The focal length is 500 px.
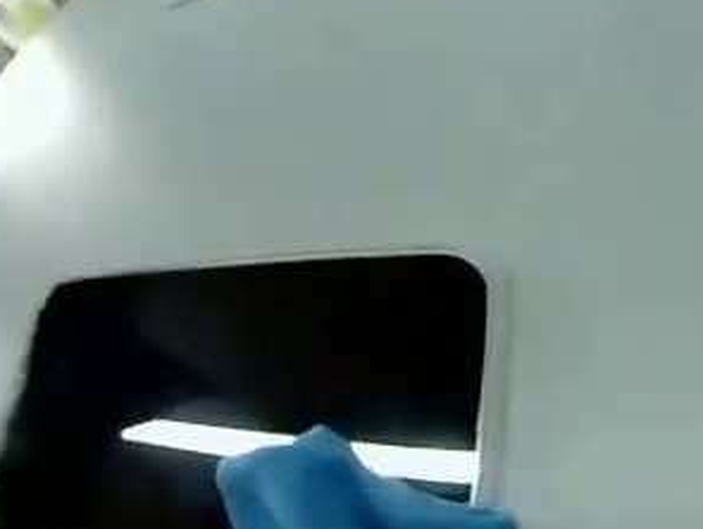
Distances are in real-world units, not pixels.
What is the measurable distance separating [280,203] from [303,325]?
0.068 meters

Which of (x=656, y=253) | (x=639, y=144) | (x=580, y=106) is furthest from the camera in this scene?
(x=580, y=106)

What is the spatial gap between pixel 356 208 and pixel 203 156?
108 millimetres

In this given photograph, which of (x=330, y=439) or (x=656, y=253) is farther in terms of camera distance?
(x=656, y=253)

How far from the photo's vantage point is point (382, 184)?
206mm

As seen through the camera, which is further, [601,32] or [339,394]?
[601,32]

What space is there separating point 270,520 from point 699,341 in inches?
5.52

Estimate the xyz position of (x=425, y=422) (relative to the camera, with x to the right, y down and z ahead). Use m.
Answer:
(0.022, 0.046, 0.142)

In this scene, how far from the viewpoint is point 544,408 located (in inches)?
5.40

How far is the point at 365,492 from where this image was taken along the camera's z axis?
4.34 inches

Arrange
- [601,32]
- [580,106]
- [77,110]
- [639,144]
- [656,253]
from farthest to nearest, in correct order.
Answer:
[77,110] > [601,32] > [580,106] > [639,144] > [656,253]

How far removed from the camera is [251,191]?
9.12 inches

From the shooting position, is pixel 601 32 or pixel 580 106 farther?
pixel 601 32

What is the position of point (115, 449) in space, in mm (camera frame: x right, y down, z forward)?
(-95, 70, 174)

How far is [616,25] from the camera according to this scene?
22.3 centimetres

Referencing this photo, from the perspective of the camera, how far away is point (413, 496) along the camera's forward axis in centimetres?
10.9

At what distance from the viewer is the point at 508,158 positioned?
0.193 meters

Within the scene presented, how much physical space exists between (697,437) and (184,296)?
196 mm

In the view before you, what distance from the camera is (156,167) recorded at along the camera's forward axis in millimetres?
276

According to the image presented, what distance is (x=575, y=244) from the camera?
163mm

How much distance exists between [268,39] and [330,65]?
7.6cm

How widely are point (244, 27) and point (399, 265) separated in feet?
0.869

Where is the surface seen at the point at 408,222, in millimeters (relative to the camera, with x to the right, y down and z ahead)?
(22, -16, 191)
